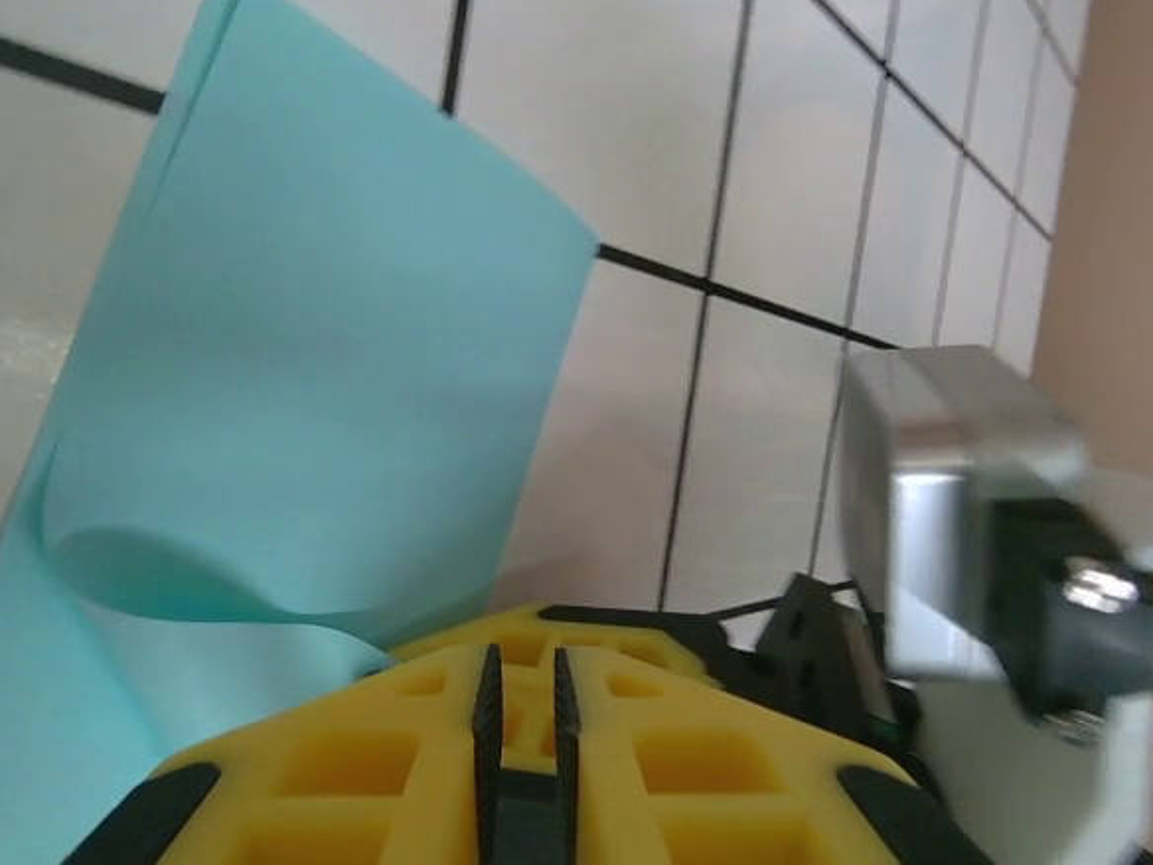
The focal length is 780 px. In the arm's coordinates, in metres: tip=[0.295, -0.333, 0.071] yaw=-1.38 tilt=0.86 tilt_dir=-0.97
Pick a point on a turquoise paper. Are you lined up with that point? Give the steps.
Turquoise paper: at (269, 490)
Going straight down, the gripper lands at: (270, 555)
Error right in the picture: about 0.000 m
Error up in the picture: about 0.011 m
Picture right, in the arm's axes = (cos(yaw), sin(yaw)) = (cos(-1.38), sin(-1.38)) = (0.190, -0.982)
Picture up, in the arm's axes = (-sin(yaw), cos(yaw)) = (0.982, 0.190)
Move = error right * picture right + error up * picture up = 0.000 * (0.190, -0.982) + 0.011 * (0.982, 0.190) = (0.011, 0.002) m
New position = tip + move = (0.295, -0.333) + (0.011, 0.002) = (0.306, -0.331) m
Length of the move = sqrt(0.011^2 + 0.002^2) = 0.011 m
Lined up (within 0.02 m)? 0.011 < 0.02, so yes
